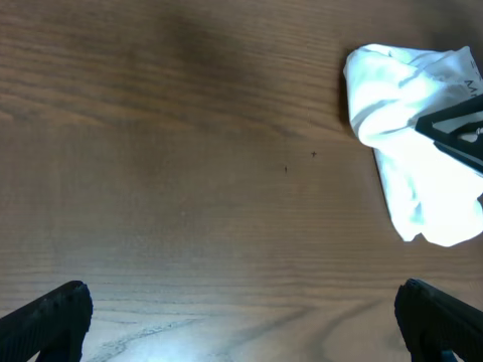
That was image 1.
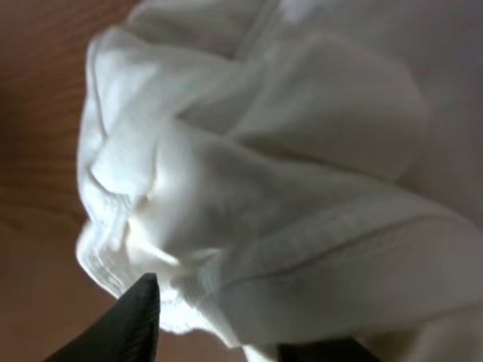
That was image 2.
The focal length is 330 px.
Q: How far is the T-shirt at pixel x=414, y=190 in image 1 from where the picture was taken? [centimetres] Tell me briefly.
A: Somewhere near 36.1 centimetres.
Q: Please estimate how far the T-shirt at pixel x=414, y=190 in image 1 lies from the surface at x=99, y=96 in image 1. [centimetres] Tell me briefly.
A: Straight line: 34.1 centimetres.
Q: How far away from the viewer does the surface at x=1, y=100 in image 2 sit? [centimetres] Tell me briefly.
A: About 21.9 centimetres.
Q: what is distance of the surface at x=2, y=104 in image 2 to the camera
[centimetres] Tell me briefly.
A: Estimated at 22.0 centimetres.
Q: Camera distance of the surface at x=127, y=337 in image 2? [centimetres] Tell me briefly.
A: 6.1 centimetres or so.
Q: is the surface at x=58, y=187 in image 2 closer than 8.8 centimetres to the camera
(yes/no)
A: no
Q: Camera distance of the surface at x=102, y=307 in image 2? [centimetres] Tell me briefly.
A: Close to 21.7 centimetres.
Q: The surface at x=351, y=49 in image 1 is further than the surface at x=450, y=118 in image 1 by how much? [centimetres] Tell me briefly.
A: It's 8.8 centimetres farther away.
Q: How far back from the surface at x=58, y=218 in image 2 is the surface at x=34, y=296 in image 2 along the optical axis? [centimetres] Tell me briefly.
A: 3.6 centimetres.
